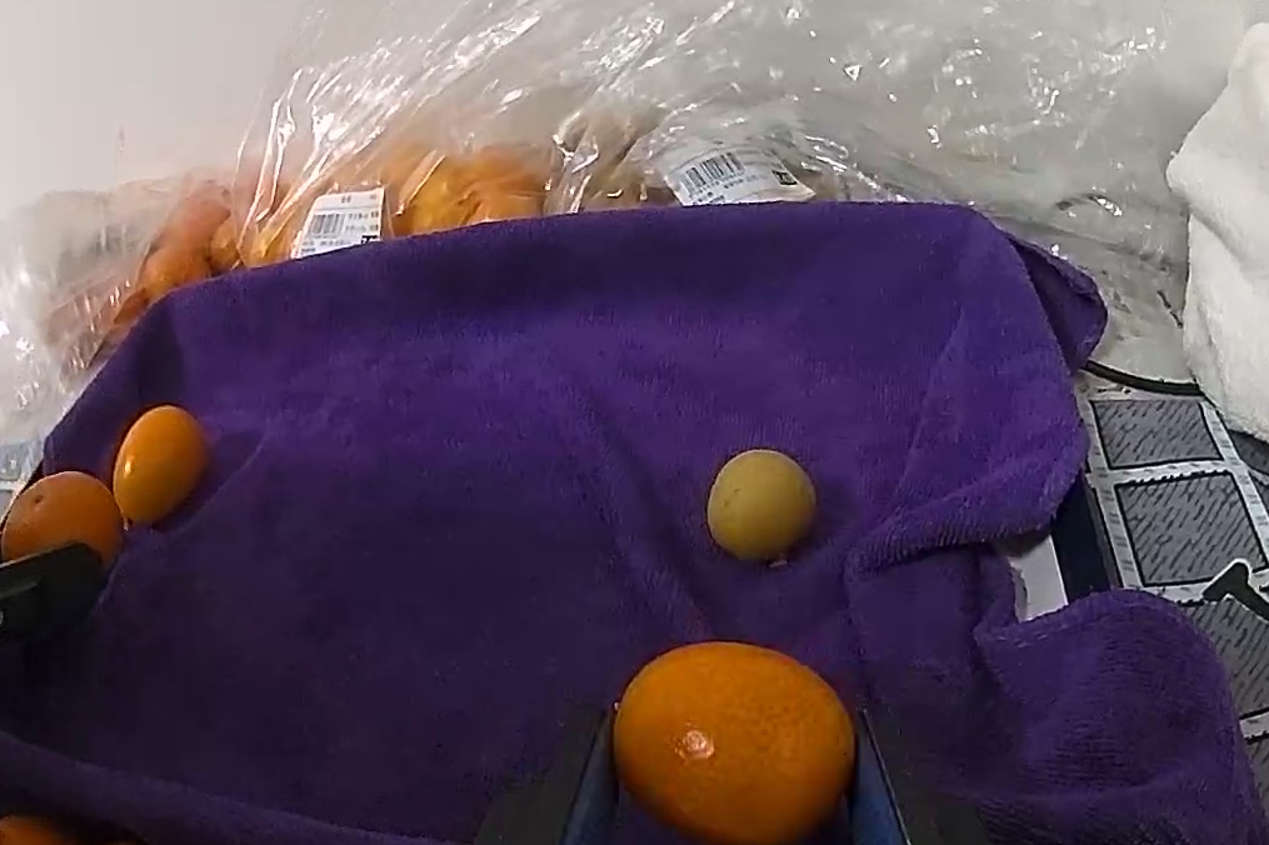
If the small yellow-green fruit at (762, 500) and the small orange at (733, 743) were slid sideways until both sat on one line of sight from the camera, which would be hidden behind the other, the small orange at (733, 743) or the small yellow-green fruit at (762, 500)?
The small yellow-green fruit
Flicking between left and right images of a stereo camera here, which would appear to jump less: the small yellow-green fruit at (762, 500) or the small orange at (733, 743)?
The small yellow-green fruit
